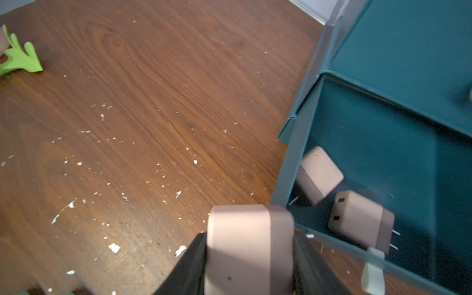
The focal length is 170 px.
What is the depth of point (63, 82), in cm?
28.8
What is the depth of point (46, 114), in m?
0.27
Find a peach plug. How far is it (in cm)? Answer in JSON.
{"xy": [249, 229], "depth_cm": 7.9}
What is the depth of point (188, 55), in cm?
33.7
